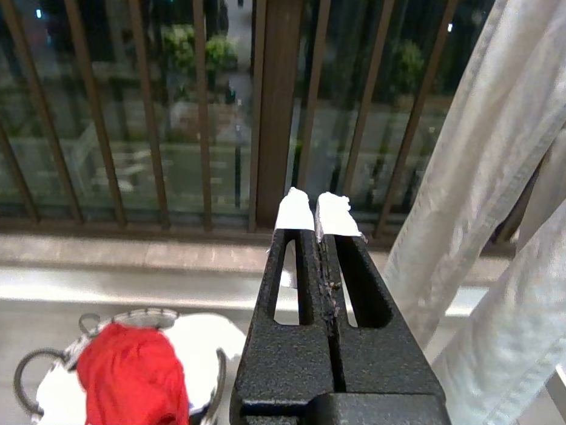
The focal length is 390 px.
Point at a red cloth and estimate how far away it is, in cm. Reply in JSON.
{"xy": [130, 368], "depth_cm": 75.8}
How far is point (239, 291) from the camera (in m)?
1.234
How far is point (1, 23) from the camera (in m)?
0.844
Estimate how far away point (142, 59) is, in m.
0.871
